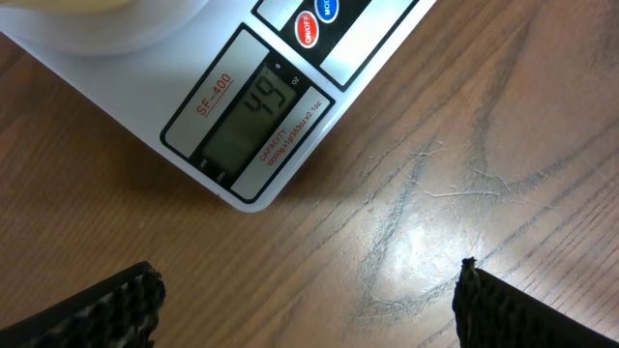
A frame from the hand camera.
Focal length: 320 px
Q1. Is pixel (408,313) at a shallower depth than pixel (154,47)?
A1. no

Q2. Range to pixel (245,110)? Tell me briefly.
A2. Maybe 15.1 cm.

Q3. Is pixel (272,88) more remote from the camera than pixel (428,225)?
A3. no

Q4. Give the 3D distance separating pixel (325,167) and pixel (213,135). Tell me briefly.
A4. Close to 6.1 cm.

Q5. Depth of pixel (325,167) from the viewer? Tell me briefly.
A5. Somewhere near 17.4 cm.

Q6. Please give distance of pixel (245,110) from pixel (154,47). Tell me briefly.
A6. Straight line: 4.9 cm.

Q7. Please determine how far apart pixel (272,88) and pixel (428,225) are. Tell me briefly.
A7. About 11.4 cm apart.

